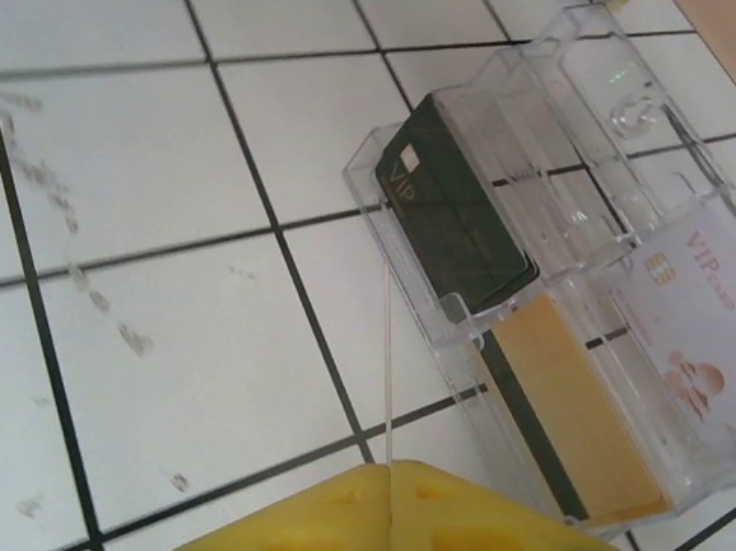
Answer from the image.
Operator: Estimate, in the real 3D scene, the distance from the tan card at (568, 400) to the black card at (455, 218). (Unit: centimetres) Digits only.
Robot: 8.9
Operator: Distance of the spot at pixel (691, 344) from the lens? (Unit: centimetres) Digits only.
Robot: 23.0
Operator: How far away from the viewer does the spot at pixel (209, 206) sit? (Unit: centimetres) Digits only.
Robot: 26.7
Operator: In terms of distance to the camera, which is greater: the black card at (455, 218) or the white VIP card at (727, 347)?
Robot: black card
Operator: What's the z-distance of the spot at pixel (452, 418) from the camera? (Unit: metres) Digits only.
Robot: 0.258
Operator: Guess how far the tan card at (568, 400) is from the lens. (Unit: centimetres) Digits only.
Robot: 23.2
